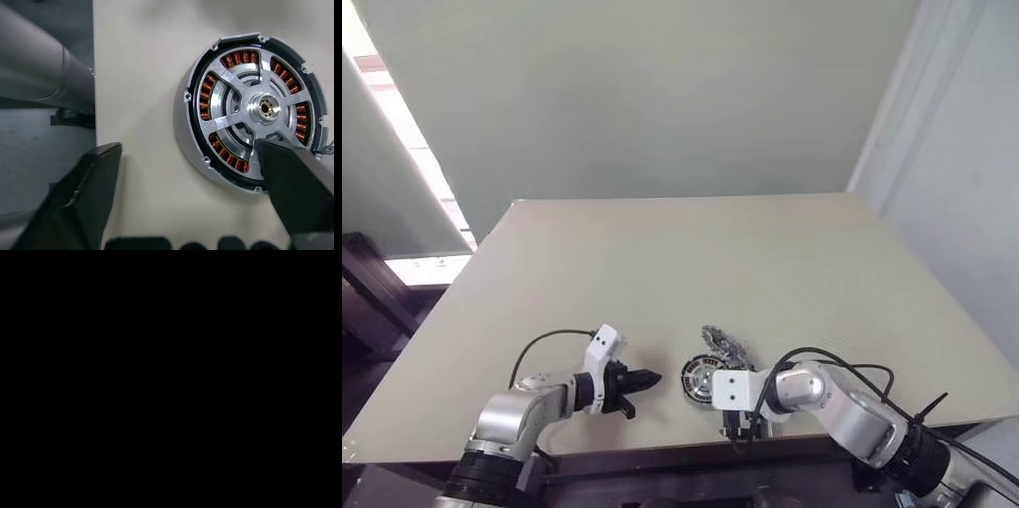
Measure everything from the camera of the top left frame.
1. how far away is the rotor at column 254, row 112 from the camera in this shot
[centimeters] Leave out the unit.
9.5
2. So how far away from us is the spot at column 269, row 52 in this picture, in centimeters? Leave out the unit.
9.6
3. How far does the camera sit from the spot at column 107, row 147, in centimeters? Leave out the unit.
9.2
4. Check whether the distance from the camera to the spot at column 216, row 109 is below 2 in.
no
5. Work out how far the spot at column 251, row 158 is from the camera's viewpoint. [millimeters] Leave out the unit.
101
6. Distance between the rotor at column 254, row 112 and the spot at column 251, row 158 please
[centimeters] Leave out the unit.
2.3
